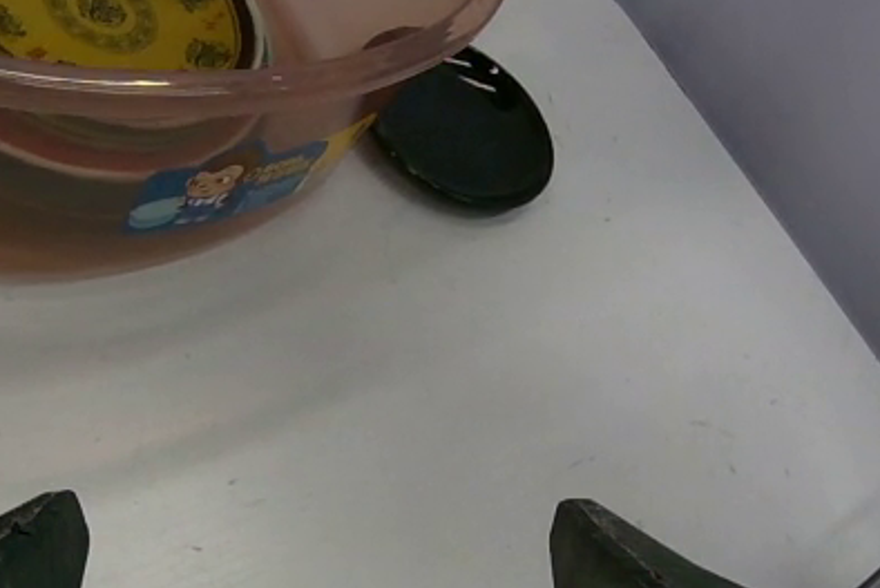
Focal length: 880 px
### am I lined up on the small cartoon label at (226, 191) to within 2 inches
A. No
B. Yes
A

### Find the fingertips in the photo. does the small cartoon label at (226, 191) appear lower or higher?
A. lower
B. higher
B

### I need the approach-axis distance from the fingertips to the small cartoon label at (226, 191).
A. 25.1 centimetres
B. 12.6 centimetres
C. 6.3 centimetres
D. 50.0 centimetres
A

